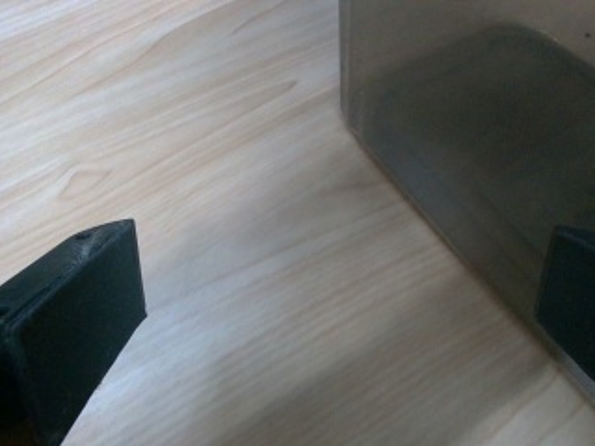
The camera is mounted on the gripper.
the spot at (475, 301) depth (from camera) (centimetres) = 14.0
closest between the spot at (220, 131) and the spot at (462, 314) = spot at (462, 314)
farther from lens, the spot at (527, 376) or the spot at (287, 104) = spot at (287, 104)
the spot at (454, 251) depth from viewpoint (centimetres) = 14.9
